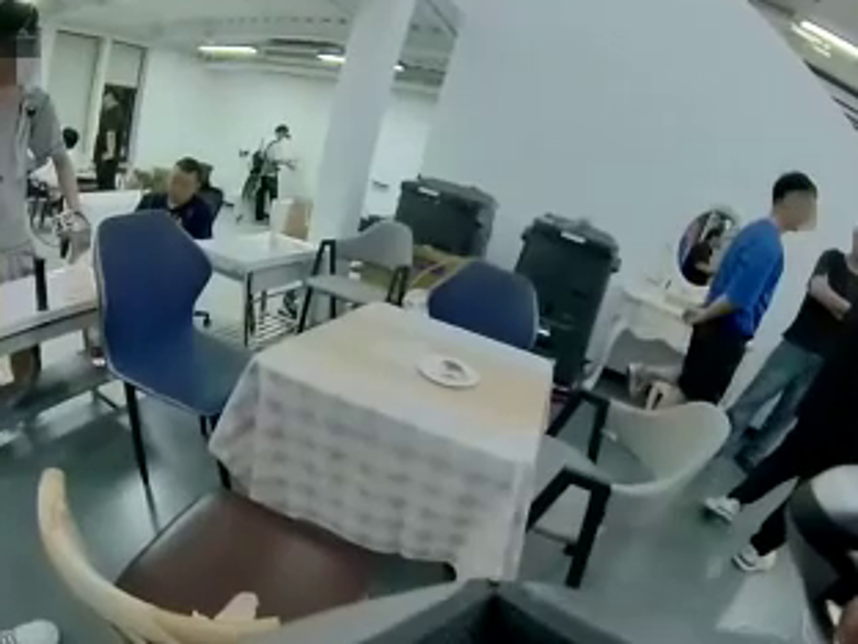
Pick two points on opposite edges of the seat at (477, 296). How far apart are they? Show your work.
Physical span ≈ 39.6 cm
Edge pixels: (442, 284), (538, 317)
Span in pixels = √((538 - 442)² + (317 - 284)²) = 102 px
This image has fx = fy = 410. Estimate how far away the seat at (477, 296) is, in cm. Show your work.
Depth = focal length · physical span / span in pixels = 410 · 39.6 / 102 = 159.2 cm
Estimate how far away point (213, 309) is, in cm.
286.7
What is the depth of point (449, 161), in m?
2.913
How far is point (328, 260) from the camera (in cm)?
214.1
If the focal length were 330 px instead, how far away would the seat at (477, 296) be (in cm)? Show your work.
Depth = focal length · physical span / span in pixels = 330 · 39.6 / 102 = 128.1 cm
